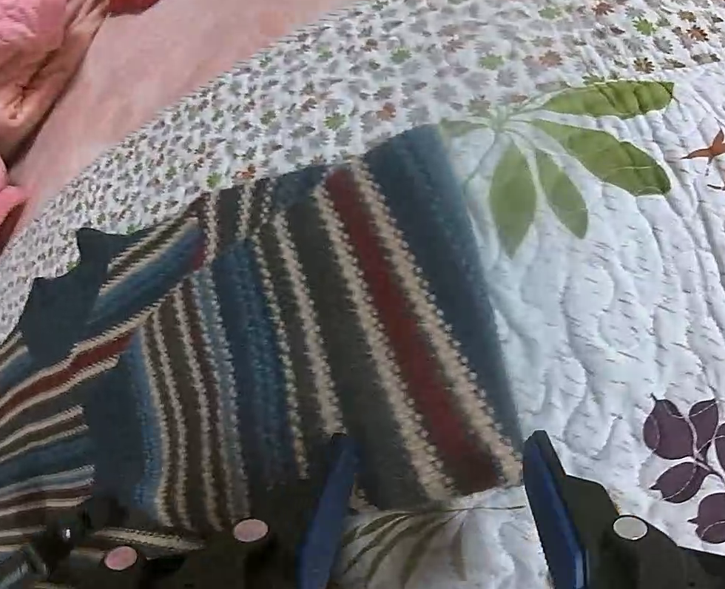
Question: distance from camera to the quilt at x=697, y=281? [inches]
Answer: About 6.1 in

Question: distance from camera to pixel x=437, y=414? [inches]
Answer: About 7.1 in

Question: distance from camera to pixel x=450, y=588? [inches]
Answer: About 6.4 in

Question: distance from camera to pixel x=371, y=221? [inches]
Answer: About 8.8 in

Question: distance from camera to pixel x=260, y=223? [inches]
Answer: About 9.9 in

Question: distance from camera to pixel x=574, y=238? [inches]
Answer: About 7.3 in

